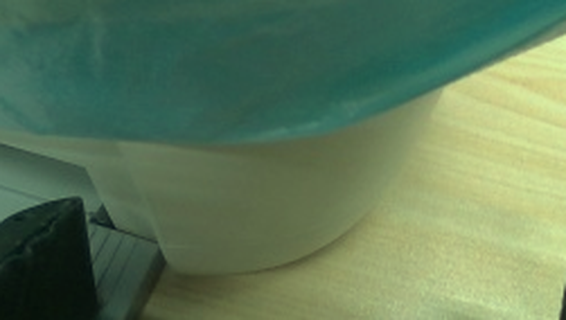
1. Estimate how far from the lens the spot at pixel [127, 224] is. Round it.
about 4 inches
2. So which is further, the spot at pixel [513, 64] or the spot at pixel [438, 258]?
the spot at pixel [513, 64]
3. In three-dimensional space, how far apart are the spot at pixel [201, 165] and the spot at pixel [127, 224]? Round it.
about 1 inch
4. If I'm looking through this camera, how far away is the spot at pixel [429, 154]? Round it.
about 5 inches
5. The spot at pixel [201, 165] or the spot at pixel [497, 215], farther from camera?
the spot at pixel [497, 215]
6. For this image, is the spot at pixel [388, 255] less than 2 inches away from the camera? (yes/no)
no
